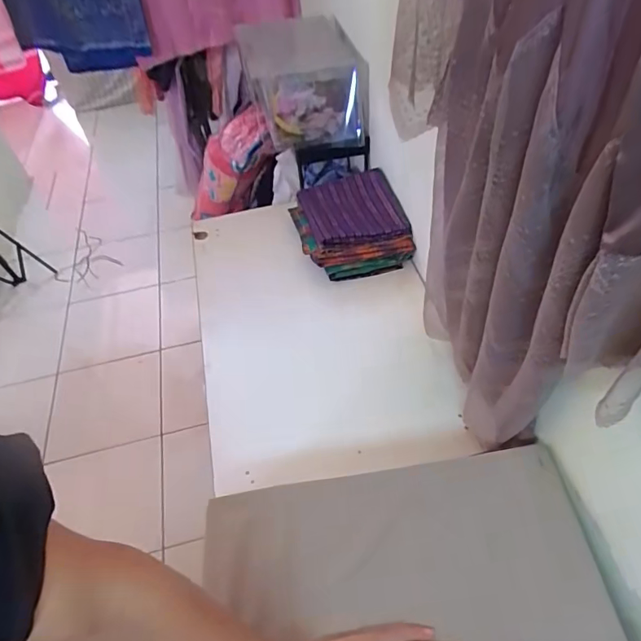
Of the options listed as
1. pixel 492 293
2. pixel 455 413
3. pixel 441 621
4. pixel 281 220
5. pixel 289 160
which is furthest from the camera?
pixel 289 160

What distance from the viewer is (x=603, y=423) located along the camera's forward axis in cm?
41.3

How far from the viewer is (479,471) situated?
2.029 ft

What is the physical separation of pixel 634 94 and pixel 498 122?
0.773 feet

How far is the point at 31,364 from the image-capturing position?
7.521 feet

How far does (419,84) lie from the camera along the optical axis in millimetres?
648

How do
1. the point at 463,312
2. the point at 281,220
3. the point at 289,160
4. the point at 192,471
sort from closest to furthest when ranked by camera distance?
1. the point at 463,312
2. the point at 281,220
3. the point at 289,160
4. the point at 192,471

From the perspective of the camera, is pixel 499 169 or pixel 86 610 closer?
pixel 86 610

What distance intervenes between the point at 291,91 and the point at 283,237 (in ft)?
1.414

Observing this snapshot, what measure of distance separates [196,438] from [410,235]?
1.185 meters

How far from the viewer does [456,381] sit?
0.868 metres

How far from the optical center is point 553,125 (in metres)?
0.407

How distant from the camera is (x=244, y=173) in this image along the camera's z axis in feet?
8.330

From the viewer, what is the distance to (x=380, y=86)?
105.4cm

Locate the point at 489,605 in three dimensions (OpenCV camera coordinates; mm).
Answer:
(201, 339, 517)

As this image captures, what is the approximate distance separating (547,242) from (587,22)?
189 millimetres

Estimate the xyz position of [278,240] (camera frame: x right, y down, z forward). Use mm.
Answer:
(-106, -207, 1257)

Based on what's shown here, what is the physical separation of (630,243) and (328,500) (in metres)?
0.467

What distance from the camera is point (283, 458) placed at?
833 millimetres

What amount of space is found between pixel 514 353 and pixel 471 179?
234mm

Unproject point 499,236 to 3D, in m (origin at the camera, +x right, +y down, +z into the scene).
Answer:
(0.215, -0.099, 0.551)

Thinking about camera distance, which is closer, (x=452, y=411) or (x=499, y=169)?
(x=499, y=169)

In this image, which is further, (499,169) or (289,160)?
(289,160)
